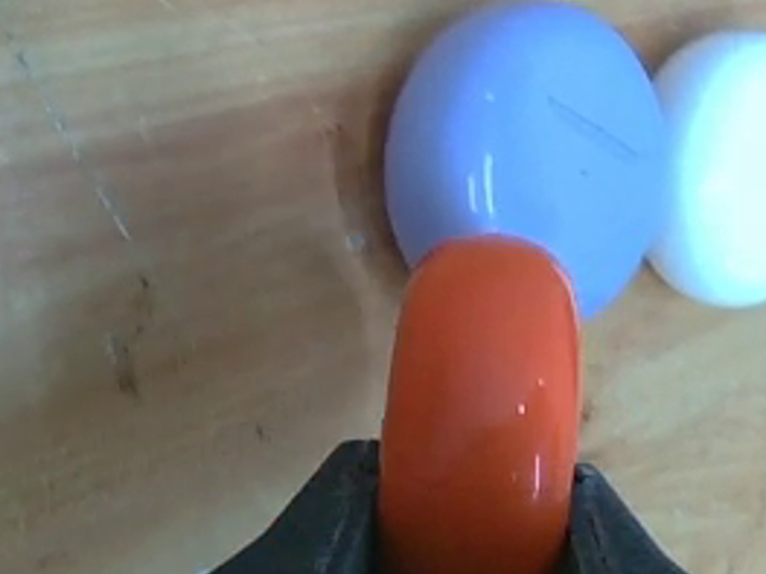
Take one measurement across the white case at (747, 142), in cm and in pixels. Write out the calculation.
True size ≈ 4.8 cm
Edges: (742, 308), (751, 34)
Size in the image = √((751 − 742)² + (308 − 34)²) = 274 px
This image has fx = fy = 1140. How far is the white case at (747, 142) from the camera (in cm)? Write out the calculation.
Depth = focal length × true size / size in the image = 1140 × 4.8 / 274 = 20.0 cm
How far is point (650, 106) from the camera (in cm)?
17.3
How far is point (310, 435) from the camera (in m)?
0.16
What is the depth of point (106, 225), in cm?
13.9
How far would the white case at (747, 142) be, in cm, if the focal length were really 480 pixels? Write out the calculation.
Depth = focal length × true size / size in the image = 480 × 4.8 / 274 = 8.4 cm
